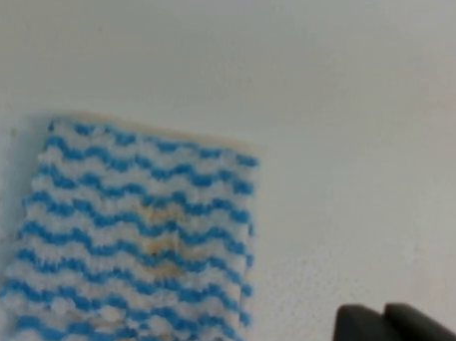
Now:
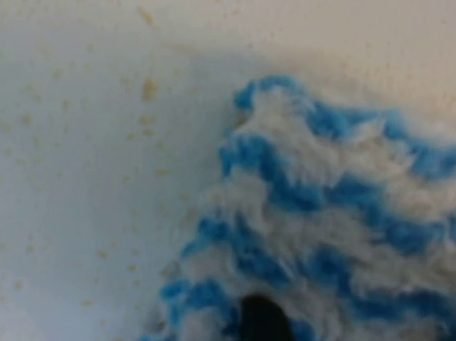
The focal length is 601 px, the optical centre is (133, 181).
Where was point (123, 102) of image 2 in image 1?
out of view
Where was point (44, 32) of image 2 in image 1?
out of view
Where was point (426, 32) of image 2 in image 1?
[113, 123]
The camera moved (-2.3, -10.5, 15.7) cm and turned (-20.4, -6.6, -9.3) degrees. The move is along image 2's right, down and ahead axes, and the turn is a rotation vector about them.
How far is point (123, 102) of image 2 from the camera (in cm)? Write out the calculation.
Same point in image 1: out of view, so can't triangulate
Depth ≈ 12.4 cm
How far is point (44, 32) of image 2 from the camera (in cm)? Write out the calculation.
Same point in image 1: out of view, so can't triangulate
Depth ≈ 12.3 cm
